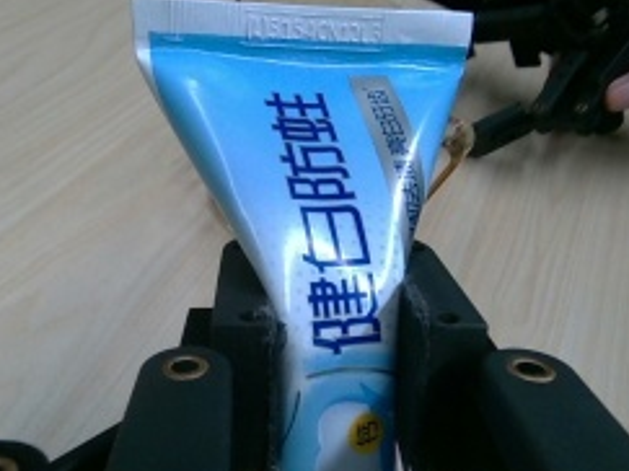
depth to point column 601, row 169	0.396 meters
deeper object, point column 575, row 275 vs point column 267, row 117	point column 575, row 275
point column 332, row 27 camera range	0.097 meters
farther one between point column 547, row 213 and point column 371, row 355	point column 547, row 213
point column 125, row 172 depth value	0.274 meters
